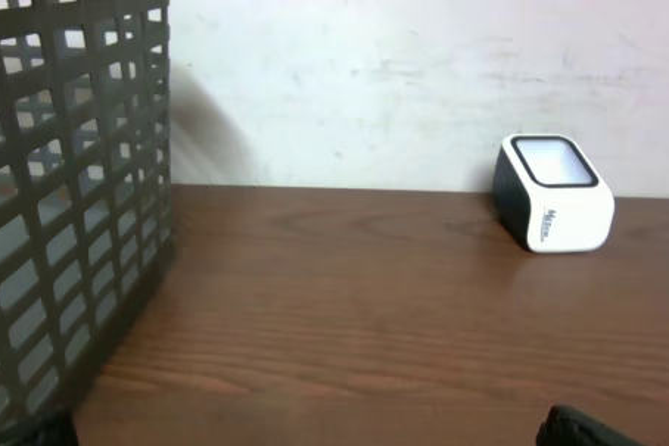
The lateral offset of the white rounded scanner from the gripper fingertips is 24 cm to the right.
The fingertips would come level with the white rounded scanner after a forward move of 37 cm.
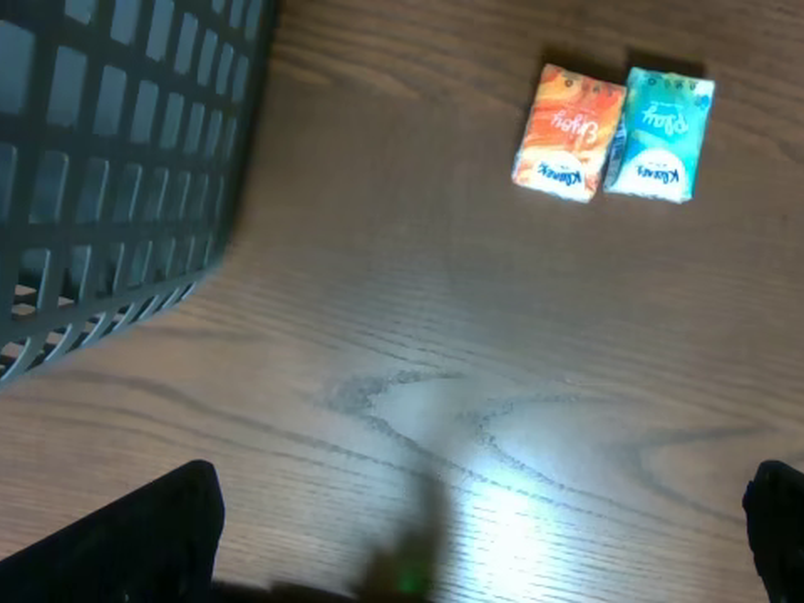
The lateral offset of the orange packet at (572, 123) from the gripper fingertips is 6 cm to the right.
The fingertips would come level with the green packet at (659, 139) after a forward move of 27 cm.
